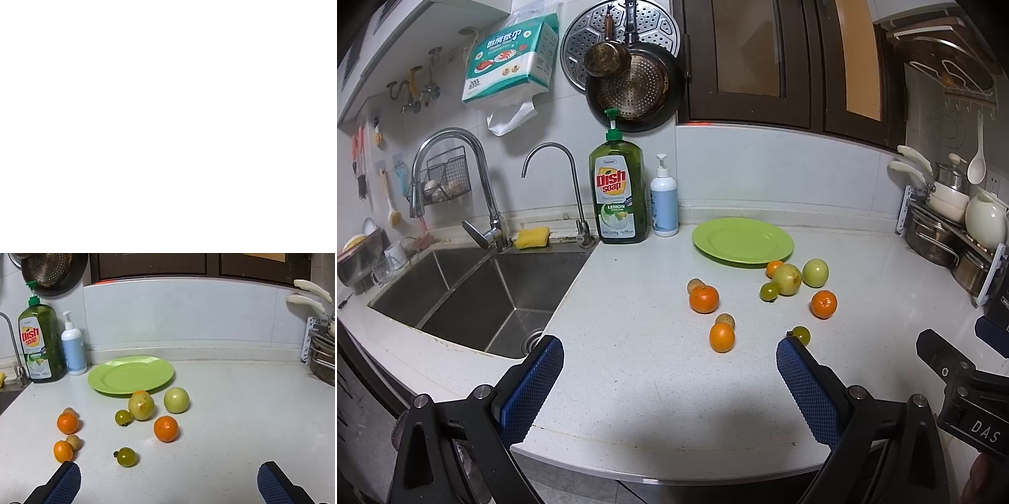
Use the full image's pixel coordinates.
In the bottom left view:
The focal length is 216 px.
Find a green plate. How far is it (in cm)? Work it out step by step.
Position in the image: (131, 374)
Opposite edges: (89, 385), (172, 365)
Size in the image = √((172 − 89)² + (385 − 365)²) = 85 px
Actual size ≈ 22.2 cm
Depth = focal length × actual size ÷ size in the image = 216 × 22.2 ÷ 85 = 56.4 cm
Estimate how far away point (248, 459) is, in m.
0.308
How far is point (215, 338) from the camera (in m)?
0.640
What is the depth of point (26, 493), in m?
0.245
